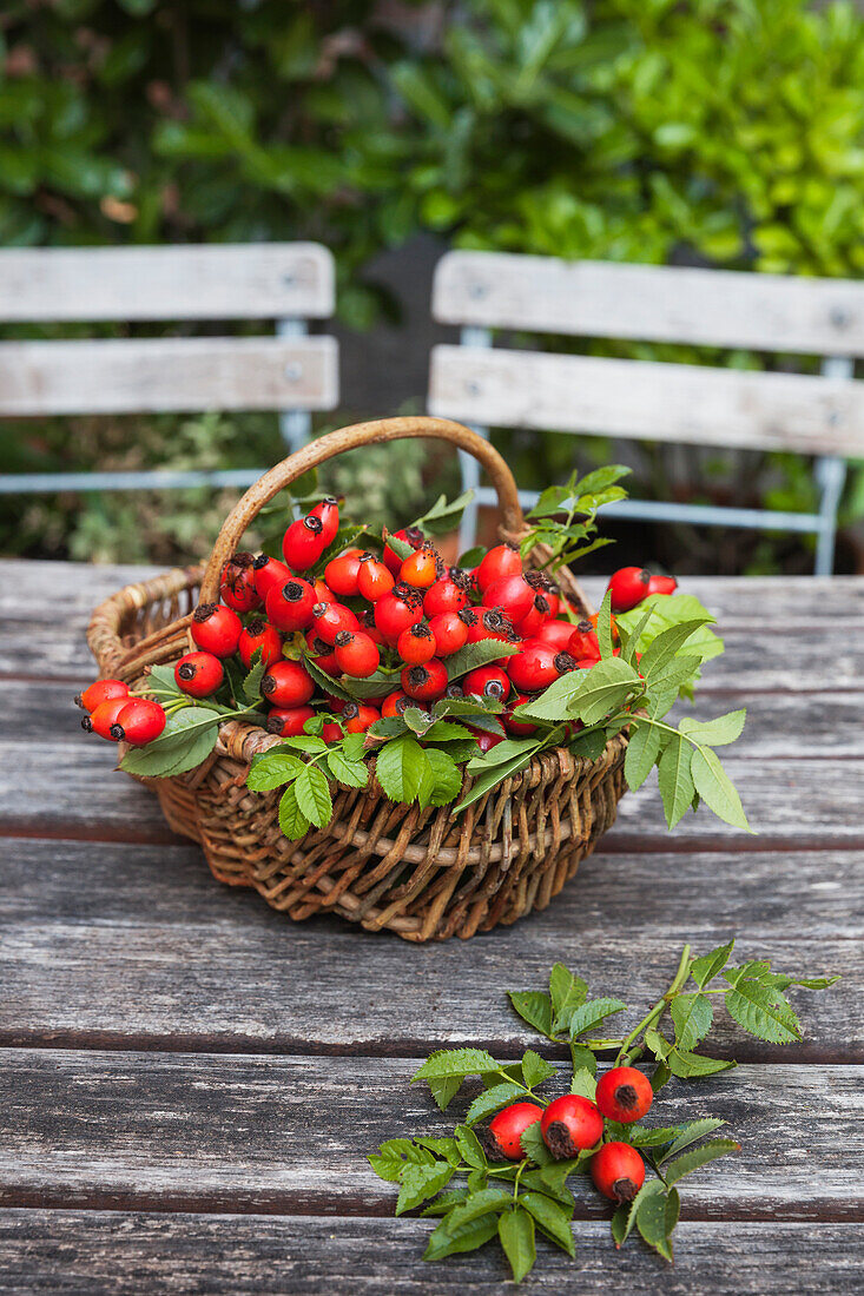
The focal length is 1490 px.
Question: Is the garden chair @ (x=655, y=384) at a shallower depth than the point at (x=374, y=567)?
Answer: No.

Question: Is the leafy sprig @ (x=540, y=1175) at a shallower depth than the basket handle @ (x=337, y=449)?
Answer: Yes.

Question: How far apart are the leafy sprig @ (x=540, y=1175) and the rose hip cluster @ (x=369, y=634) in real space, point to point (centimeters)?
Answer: 21.1 cm.

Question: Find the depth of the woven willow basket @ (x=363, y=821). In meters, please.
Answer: 0.565 m.

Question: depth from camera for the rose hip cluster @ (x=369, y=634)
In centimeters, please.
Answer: 58.8 cm.

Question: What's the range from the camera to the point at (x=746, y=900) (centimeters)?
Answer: 63.7 cm.

